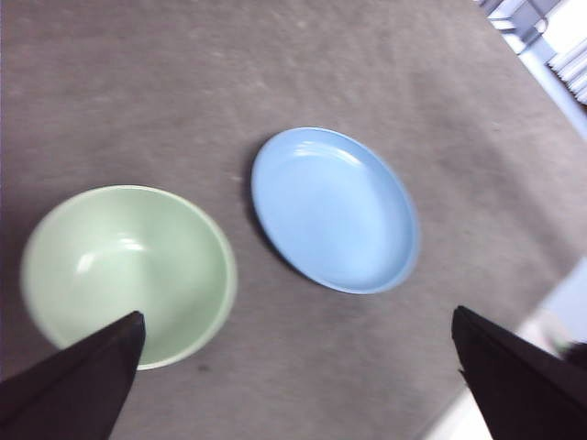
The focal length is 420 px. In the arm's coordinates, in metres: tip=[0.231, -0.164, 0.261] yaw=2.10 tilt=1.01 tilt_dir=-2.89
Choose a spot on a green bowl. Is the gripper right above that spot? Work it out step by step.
Green bowl: pixel (116, 251)
Where the gripper would land: (174, 432)
Error right in the picture ~ -0.070 m
Error up in the picture ~ 0.134 m
Picture right, in the arm's axes = (cos(yaw), sin(yaw)) = (cos(2.10), sin(2.10)) = (-0.505, 0.863)
Picture up, in the arm's axes = (-sin(yaw), cos(yaw)) = (-0.863, -0.505)
Move = error right * picture right + error up * picture up = -0.070 * (-0.505, 0.863) + 0.134 * (-0.863, -0.505) = (-0.080, -0.128) m
Target = tip + move = (0.231, -0.164) + (-0.080, -0.128) = (0.151, -0.292) m
Distance to move = sqrt((-0.080)**2 + (-0.128)**2) = 0.151 m
Lined up (within 0.02 m)? 0.151 >= 0.02, so no
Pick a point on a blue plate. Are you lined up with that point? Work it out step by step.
Blue plate: pixel (333, 208)
Where the gripper would land: (174, 432)
Error right in the picture ~ 0.138 m
Error up in the picture ~ 0.232 m
Picture right, in the arm's axes = (cos(yaw), sin(yaw)) = (cos(2.10), sin(2.10)) = (-0.505, 0.863)
Picture up, in the arm's axes = (-sin(yaw), cos(yaw)) = (-0.863, -0.505)
Move = error right * picture right + error up * picture up = 0.138 * (-0.505, 0.863) + 0.232 * (-0.863, -0.505) = (-0.270, 0.002) m
Target = tip + move = (0.231, -0.164) + (-0.270, 0.002) = (-0.039, -0.162) m
Distance to move = sqrt((-0.270)**2 + 0.002**2) = 0.270 m
Lined up (within 0.02 m)? 0.270 >= 0.02, so no
